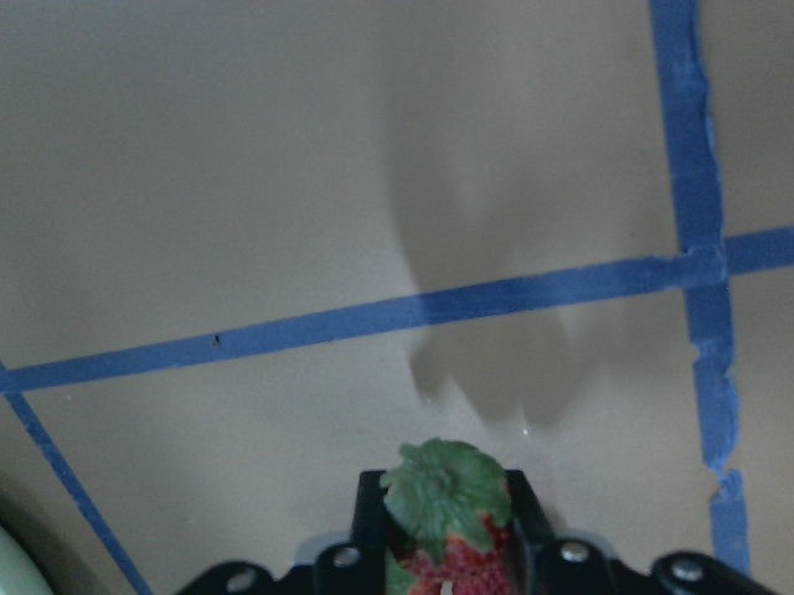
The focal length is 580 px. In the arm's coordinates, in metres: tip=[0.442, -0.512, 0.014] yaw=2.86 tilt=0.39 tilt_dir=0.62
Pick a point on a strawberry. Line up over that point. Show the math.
Strawberry: pixel (448, 498)
Spot straight below the gripper: (454, 460)
Offset right in the image: about 0.005 m
Offset up in the image: about 0.024 m (as if seen from straight overhead; perspective puts the point's pixel below the landing spot)
Image right, in the arm's axes = (cos(yaw), sin(yaw)) = (cos(2.86), sin(2.86)) = (-0.961, 0.278)
Image up, in the arm's axes = (-sin(yaw), cos(yaw)) = (-0.278, -0.961)
Move = offset right * image right + offset up * image up = 0.005 * (-0.961, 0.278) + 0.024 * (-0.278, -0.961) = (-0.011, -0.022) m
New position = tip + move = (0.442, -0.512) + (-0.011, -0.022) = (0.431, -0.534) m
Distance to move = sqrt((-0.011)^2 + (-0.022)^2) = 0.025 m
Lined up to begin with (within 0.02 m)? 0.025 >= 0.02, so no
